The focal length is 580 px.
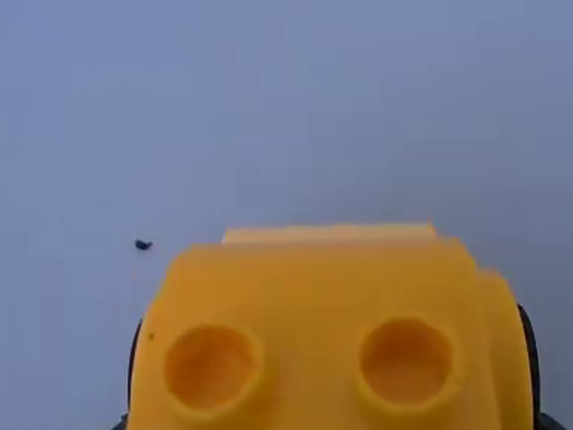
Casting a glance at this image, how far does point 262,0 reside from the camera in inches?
5.58

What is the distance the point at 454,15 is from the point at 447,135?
32 mm

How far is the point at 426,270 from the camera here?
0.071m

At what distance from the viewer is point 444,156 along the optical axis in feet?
0.418

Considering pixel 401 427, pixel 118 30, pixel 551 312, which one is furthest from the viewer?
pixel 118 30

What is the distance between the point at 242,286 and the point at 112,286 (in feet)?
0.195

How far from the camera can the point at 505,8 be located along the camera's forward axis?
0.453 feet

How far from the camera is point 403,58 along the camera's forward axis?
0.444 feet

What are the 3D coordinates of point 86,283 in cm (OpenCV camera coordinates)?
(-4.1, 1.4, 12.3)

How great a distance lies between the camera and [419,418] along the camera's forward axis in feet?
0.202

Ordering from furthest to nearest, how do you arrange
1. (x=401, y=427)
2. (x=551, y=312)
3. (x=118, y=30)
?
(x=118, y=30), (x=551, y=312), (x=401, y=427)

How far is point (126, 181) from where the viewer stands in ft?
0.425

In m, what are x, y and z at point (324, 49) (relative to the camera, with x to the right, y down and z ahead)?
(0.009, -0.038, 0.137)

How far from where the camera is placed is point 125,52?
13.9cm

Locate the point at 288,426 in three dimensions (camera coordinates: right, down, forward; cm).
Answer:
(0.0, 2.4, 6.4)

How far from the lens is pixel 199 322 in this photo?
69mm

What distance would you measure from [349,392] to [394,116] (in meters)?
0.080

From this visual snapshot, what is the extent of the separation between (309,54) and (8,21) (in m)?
0.071

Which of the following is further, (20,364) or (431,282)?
(20,364)

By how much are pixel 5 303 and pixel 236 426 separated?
0.078m

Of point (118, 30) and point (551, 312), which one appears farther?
point (118, 30)

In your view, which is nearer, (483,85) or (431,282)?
(431,282)
